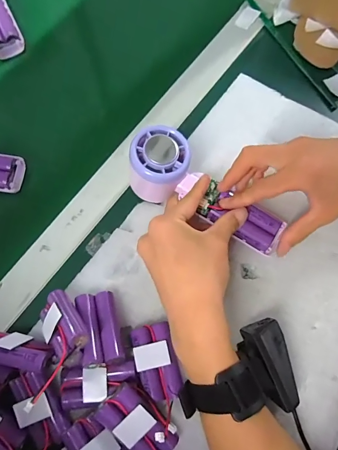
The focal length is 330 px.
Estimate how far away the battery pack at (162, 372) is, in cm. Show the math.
Opposite edges: (146, 325), (166, 403)
Real span ≈ 7.3 cm
Span in the image = √((166 − 146)² + (403 − 325)²) = 81 px
Depth = focal length × real span ÷ span in the image = 330 × 7.3 ÷ 81 = 29.7 cm
